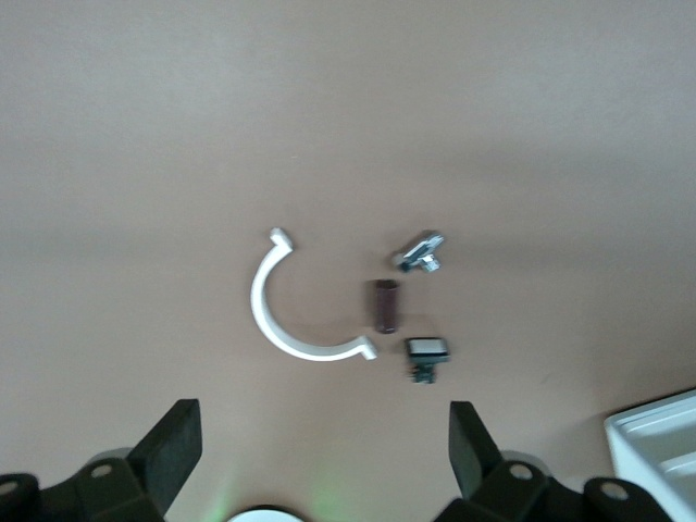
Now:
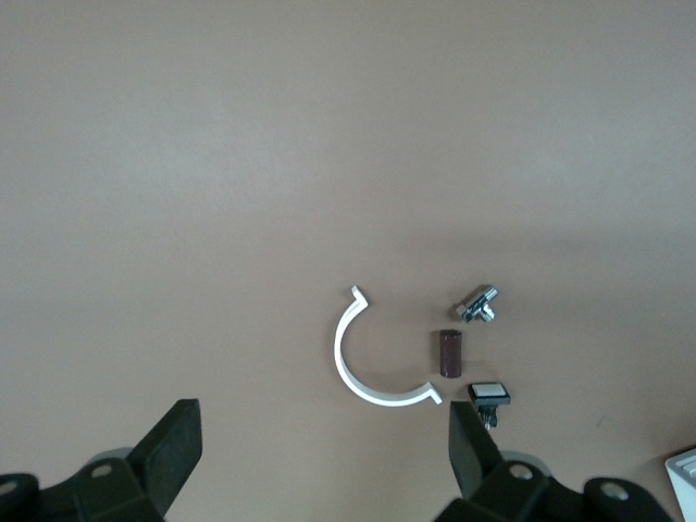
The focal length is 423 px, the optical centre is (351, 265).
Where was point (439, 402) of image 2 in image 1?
[371, 359]
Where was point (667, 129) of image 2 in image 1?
[666, 45]
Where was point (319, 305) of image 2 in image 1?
[235, 247]
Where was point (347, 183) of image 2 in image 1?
[264, 99]
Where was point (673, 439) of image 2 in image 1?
[617, 398]
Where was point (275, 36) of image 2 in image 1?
out of view
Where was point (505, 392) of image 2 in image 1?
[445, 348]
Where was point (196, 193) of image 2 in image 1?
[73, 105]
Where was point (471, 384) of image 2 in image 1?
[408, 339]
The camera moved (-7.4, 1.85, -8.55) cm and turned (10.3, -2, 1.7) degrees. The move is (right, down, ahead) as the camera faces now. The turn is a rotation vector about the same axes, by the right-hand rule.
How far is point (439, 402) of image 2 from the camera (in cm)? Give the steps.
Same point in image 1: (371, 359)
Lens distortion: small
With the camera's turn undone = (371, 359) rotated by (-10.3, 2, -1.7) degrees = (392, 442)
Shift in x = 392 - 439 = -47 px
Pixels from centre = 392 - 351 = 41 px
Depth = (focal length × move right - pixels from centre × move ahead) / shift = (423 × (-7.4) - 41 × (-8.55)) / (-47) = (-3130.2 - (-350.55)) / (-47) = -2779.65 / (-47) = 59.1 cm
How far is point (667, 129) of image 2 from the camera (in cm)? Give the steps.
Same point in image 1: (666, 45)
Lens distortion: small
With the camera's turn undone = (666, 45) rotated by (-10.3, 2, -1.7) degrees = (659, 121)
Shift in x = 659 - 667 = -8 px, too small to triangulate
Estimated depth ≈ 54.2 cm
